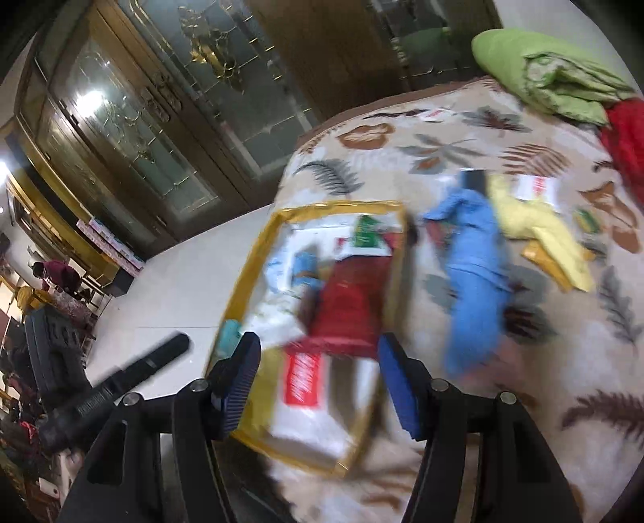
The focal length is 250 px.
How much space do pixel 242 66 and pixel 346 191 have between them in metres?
0.965

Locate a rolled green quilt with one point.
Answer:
(556, 77)

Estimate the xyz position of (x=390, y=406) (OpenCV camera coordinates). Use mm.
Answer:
(63, 119, 190)

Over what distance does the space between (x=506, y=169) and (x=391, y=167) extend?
19.1cm

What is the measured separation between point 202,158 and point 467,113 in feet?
4.337

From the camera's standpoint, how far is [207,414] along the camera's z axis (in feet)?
0.222

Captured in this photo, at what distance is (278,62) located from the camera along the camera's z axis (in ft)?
2.527

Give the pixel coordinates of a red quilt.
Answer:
[628,137]

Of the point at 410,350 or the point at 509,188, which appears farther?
the point at 509,188

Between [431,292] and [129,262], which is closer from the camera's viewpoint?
[431,292]

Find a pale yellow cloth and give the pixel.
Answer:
[535, 225]

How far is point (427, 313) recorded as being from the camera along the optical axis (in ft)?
0.734

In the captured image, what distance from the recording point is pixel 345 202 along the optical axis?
0.311 meters

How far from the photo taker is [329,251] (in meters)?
0.322

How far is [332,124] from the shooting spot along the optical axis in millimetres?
604

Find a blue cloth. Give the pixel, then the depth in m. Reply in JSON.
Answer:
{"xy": [475, 282], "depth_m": 0.181}

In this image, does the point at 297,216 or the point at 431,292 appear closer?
the point at 431,292

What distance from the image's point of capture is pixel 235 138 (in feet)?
3.636

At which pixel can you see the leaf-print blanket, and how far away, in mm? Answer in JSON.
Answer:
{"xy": [443, 153], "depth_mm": 342}

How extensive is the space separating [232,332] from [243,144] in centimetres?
118.7

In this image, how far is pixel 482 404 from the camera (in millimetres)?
65

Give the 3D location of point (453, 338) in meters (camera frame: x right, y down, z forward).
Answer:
(0.114, 0.056, 0.184)
